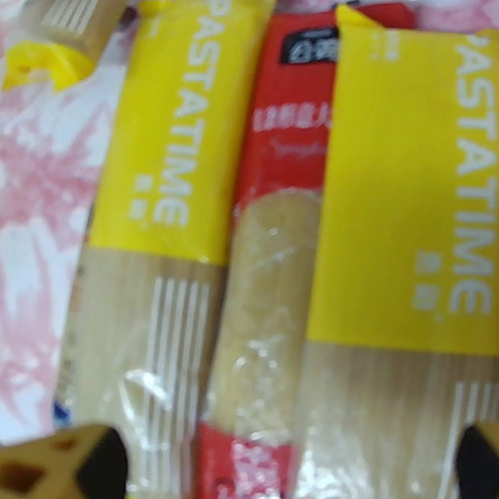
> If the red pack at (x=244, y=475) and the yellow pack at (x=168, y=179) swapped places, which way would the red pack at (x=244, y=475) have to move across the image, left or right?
left
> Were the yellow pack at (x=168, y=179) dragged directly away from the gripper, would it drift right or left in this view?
left
